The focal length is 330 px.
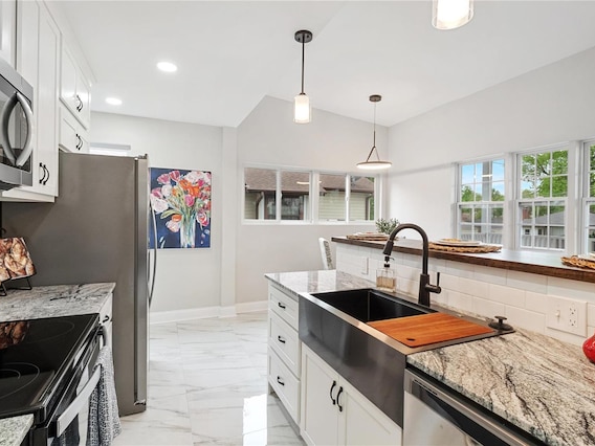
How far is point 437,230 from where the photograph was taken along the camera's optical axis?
507 cm

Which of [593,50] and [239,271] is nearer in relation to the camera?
[593,50]

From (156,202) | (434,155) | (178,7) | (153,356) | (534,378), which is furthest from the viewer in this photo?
(434,155)

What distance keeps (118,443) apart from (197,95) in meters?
2.98

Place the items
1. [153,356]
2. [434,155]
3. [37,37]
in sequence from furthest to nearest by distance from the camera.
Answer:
1. [434,155]
2. [153,356]
3. [37,37]

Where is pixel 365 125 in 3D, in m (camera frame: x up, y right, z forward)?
(1.69, 1.16, 5.64)

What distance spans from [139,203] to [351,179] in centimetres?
400

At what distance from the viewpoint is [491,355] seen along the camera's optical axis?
3.56 ft

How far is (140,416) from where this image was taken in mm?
2242

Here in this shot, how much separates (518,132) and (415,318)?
3632mm

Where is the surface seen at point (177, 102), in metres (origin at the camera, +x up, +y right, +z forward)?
(1.31, -1.30, 3.51)

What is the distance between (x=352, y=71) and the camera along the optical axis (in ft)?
12.9

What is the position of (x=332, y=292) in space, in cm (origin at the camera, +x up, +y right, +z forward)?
(-42, 21, 195)

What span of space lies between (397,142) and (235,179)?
2976 millimetres

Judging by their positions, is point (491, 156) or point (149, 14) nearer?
point (149, 14)

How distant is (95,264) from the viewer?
2183 millimetres

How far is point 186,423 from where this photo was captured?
219 cm

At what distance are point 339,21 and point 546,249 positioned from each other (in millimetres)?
3413

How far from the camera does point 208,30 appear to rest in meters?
2.24

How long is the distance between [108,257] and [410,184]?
4666 millimetres

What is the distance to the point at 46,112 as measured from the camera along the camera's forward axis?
5.77ft

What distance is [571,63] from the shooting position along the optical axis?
3.43 meters

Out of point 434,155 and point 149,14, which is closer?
point 149,14
